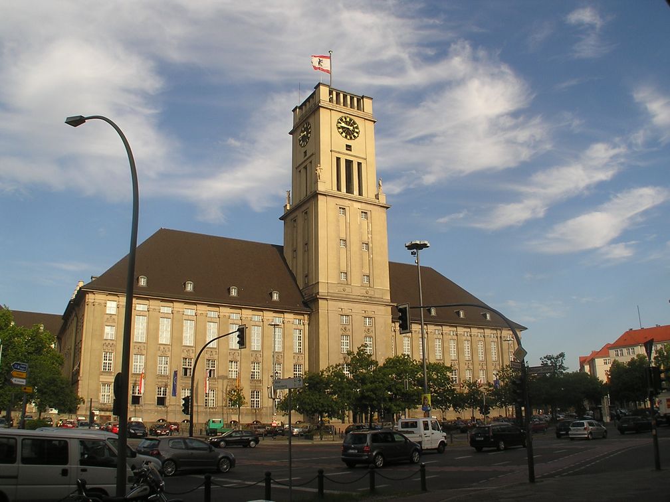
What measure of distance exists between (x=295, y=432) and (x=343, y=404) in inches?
263

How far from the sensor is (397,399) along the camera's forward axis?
6041 centimetres

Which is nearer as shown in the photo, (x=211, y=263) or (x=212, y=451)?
(x=212, y=451)

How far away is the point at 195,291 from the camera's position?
7044 centimetres

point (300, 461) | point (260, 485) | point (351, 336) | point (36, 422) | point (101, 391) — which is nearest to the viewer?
point (260, 485)

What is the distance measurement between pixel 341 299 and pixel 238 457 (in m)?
41.1

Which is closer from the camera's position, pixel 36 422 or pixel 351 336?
pixel 36 422

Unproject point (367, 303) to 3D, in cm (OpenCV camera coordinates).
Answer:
(412, 662, 7706)

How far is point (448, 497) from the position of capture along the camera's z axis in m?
16.2

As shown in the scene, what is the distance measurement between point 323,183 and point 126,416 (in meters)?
64.6

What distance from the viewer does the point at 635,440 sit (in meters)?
41.3

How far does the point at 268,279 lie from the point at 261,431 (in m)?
21.6

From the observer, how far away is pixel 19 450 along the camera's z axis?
13508mm

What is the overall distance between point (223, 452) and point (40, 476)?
1218 cm

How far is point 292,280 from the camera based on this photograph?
3127 inches

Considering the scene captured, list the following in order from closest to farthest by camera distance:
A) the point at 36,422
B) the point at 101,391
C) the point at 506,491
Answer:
the point at 506,491 → the point at 36,422 → the point at 101,391

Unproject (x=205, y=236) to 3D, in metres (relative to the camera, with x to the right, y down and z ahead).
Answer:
(-16.68, -1.84, 79.38)

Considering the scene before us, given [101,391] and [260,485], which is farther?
[101,391]

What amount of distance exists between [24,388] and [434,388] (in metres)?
47.2

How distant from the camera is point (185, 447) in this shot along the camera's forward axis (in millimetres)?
23766

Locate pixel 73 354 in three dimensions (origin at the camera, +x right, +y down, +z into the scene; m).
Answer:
(-30.98, 12.32, 72.88)

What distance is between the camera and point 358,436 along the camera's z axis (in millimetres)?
27078

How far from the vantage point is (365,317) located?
7675 cm
